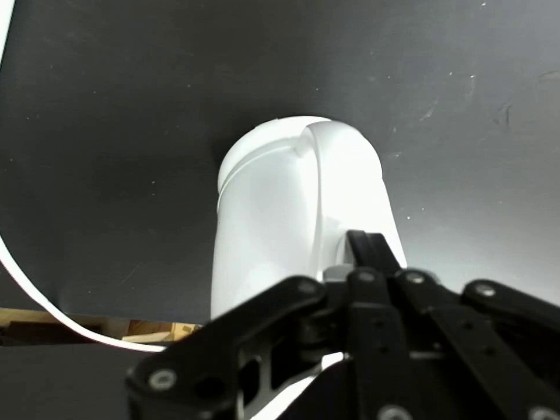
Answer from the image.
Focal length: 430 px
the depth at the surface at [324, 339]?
12.3 centimeters
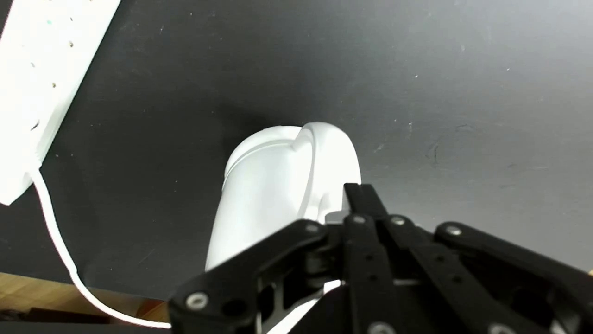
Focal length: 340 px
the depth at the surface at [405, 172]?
38.3 centimeters
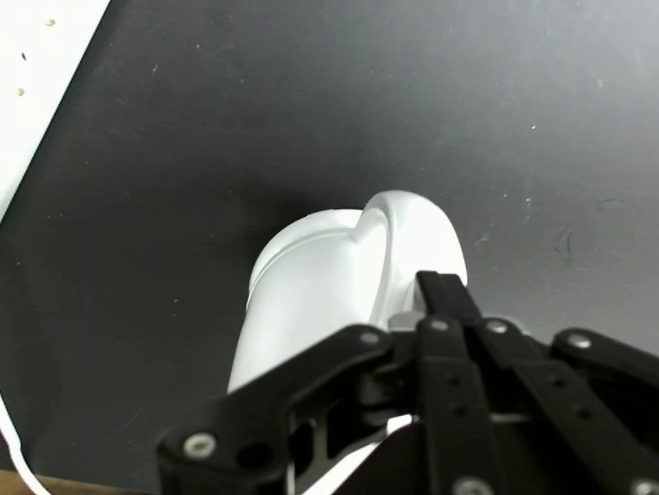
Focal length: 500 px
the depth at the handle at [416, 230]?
20.8 centimeters
